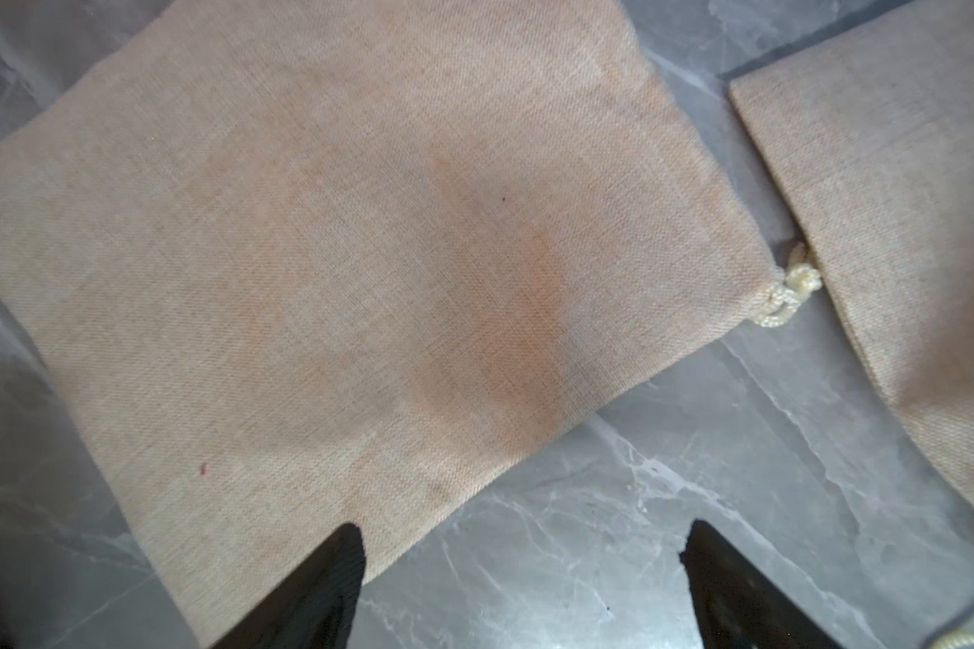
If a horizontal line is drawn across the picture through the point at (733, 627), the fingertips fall above it.
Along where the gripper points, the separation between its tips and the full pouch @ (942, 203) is 5 centimeters.
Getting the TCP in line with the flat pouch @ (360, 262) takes 6 centimeters to the left and 5 centimeters up.
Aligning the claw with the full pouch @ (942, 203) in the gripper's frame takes 13 centimeters to the right and 7 centimeters up.
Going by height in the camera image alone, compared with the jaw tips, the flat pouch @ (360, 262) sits higher.
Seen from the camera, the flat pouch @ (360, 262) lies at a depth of 14 centimeters.
